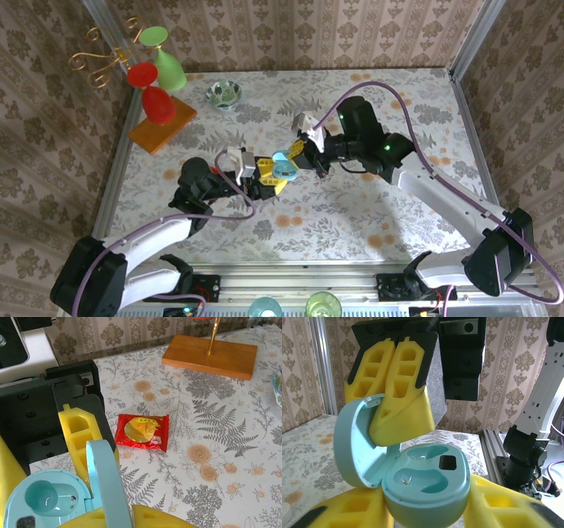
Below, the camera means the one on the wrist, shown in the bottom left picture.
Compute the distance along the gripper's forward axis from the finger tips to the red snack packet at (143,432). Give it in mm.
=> 322 millimeters
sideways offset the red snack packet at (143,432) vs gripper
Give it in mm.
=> right by 45 millimeters
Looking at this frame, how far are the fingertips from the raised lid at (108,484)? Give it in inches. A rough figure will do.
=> 1 inch
